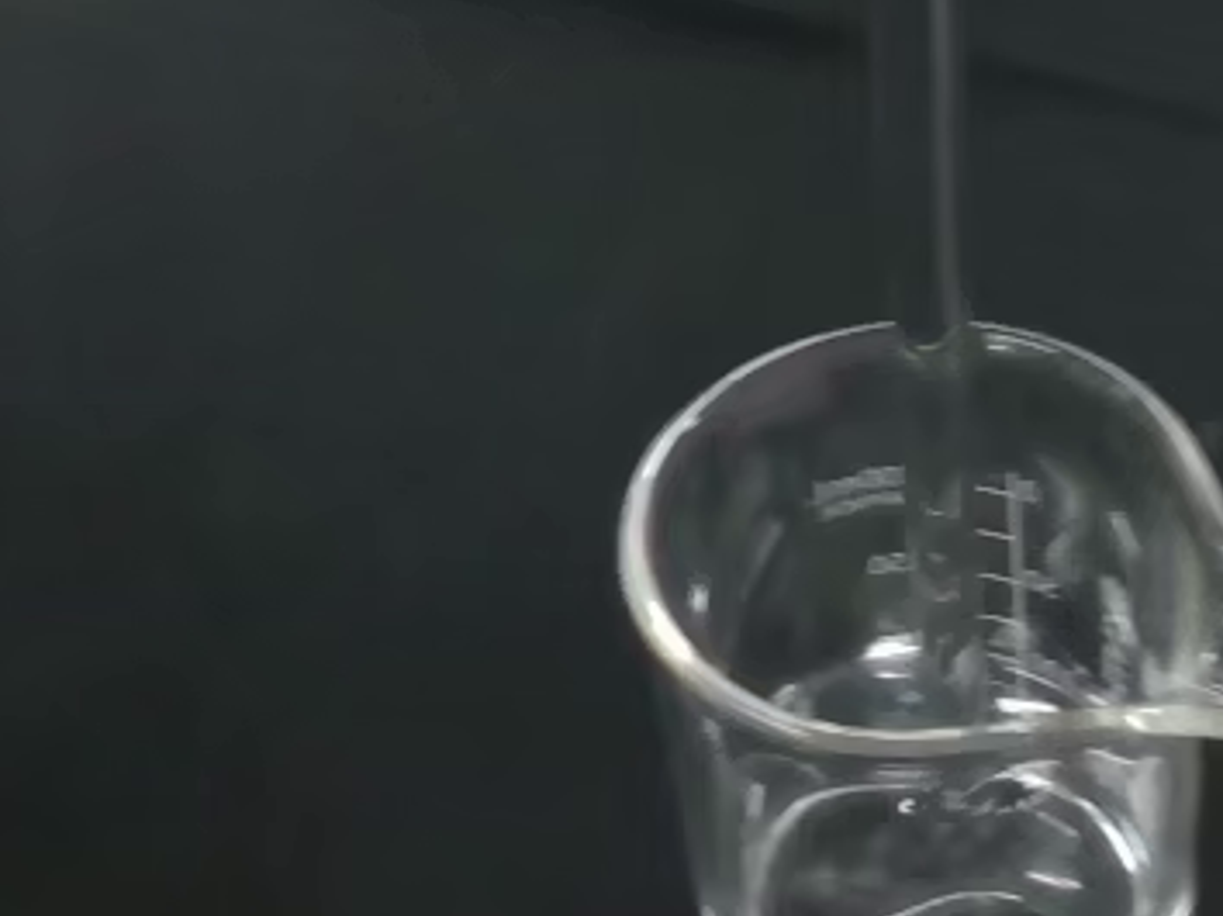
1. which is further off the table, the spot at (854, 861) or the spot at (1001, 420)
the spot at (1001, 420)
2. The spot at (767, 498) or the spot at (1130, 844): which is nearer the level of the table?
the spot at (1130, 844)
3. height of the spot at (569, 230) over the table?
around 0.0 centimeters
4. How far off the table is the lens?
around 27.8 centimeters
